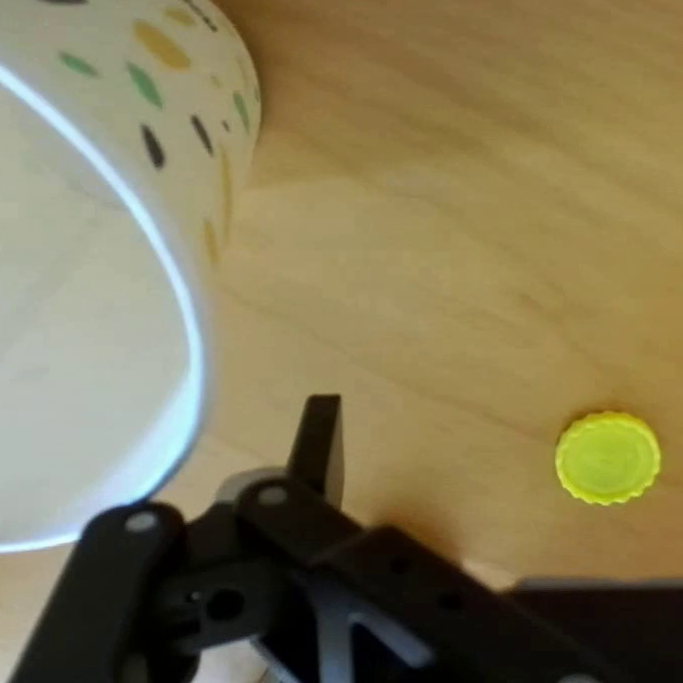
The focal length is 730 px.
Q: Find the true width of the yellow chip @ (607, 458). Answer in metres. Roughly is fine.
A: 0.03 metres
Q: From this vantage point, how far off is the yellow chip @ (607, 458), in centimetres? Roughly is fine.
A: 23 centimetres
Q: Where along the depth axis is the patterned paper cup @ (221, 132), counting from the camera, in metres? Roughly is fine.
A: 0.14 metres
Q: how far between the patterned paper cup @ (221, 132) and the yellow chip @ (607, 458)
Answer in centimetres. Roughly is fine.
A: 15 centimetres
